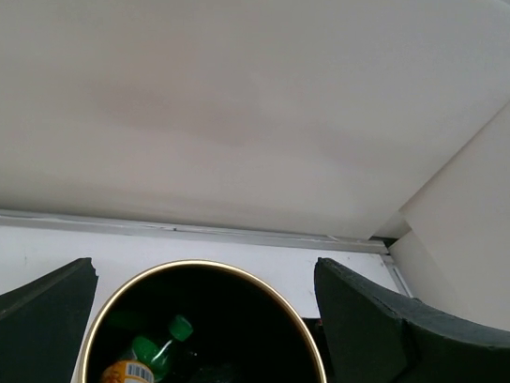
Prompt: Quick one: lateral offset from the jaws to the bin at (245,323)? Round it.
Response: right: 4 centimeters

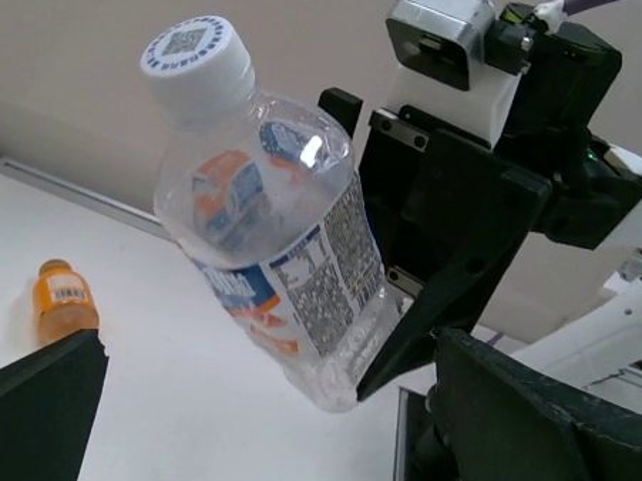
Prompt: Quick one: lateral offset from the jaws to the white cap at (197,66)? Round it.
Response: left: 2 centimeters

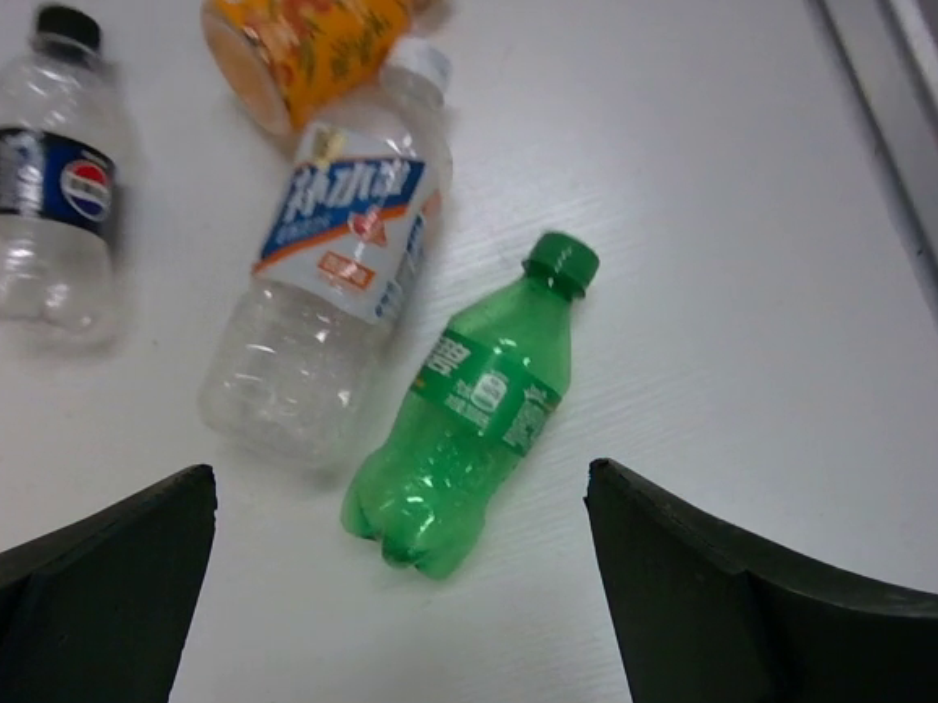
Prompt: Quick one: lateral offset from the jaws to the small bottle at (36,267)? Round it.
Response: left: 17 centimeters

